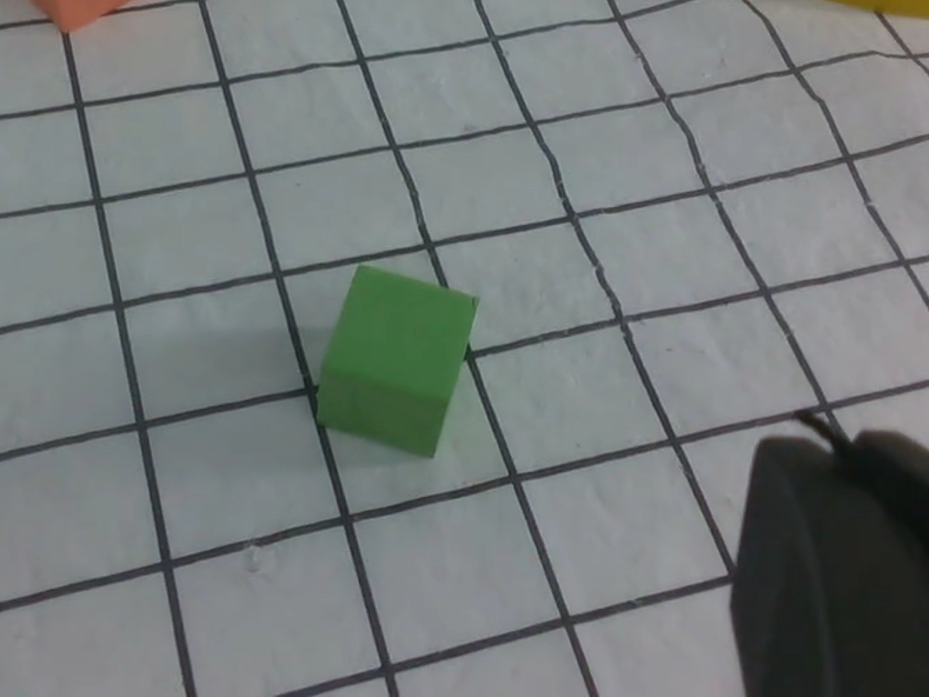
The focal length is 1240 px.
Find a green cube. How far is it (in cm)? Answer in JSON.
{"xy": [398, 347], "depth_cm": 34.5}
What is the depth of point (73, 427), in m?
0.365
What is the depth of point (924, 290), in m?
0.420
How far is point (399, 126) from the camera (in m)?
0.443
